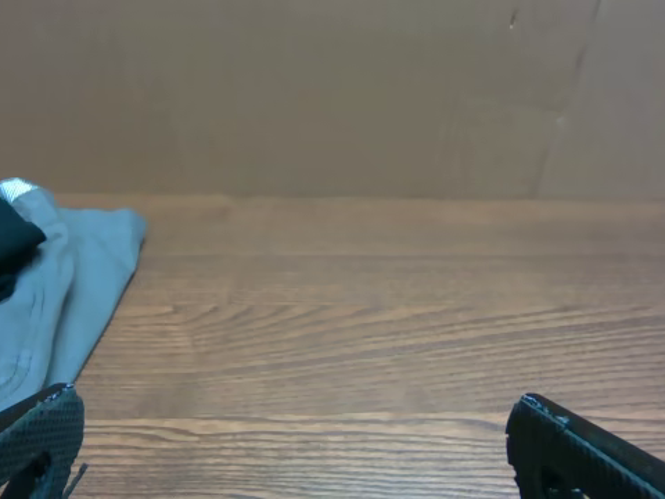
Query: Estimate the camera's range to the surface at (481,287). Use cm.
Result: Somewhere near 45.3 cm.
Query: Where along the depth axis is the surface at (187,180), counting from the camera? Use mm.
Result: It's roughly 590 mm from the lens.
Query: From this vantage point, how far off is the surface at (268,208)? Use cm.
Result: Maybe 57.9 cm.
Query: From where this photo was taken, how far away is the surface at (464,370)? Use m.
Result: Estimated at 0.352 m.
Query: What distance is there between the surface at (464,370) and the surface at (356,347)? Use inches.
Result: My estimate is 3.3 in.
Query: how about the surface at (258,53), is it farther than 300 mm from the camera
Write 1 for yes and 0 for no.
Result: 1
